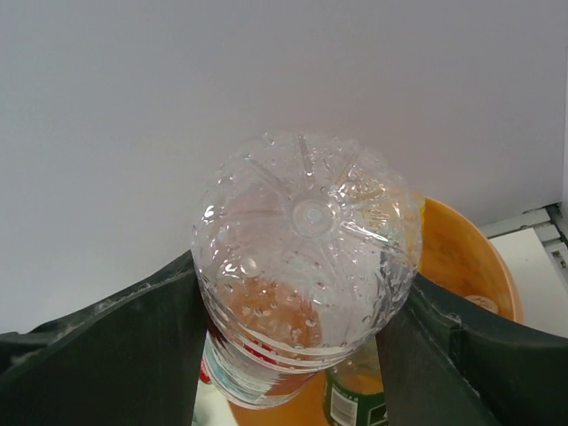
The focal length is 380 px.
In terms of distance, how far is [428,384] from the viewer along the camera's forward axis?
3.21 inches

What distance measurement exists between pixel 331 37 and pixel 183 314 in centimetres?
32.4

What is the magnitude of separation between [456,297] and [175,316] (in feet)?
0.24

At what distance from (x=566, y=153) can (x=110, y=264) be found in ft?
2.13

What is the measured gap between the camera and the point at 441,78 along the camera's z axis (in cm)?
38.6

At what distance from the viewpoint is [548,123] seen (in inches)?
16.59

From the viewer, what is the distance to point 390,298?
0.10m

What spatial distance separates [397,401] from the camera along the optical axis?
0.10 m

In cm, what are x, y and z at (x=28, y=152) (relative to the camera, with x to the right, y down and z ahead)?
(-29.1, -7.0, 44.4)

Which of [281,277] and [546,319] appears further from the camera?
[546,319]

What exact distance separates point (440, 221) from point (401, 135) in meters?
0.15

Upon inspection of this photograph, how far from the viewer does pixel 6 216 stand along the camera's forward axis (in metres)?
0.53

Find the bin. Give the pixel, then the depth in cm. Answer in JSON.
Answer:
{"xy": [466, 257], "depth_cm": 34.3}

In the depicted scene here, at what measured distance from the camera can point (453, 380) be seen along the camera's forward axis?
68 mm

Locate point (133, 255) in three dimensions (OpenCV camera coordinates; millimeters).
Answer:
(-228, 64, 589)

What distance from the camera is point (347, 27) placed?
1.145 ft

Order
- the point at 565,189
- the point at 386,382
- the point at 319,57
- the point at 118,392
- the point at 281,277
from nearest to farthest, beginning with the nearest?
the point at 118,392 → the point at 281,277 → the point at 386,382 → the point at 319,57 → the point at 565,189

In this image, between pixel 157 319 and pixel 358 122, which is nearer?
pixel 157 319
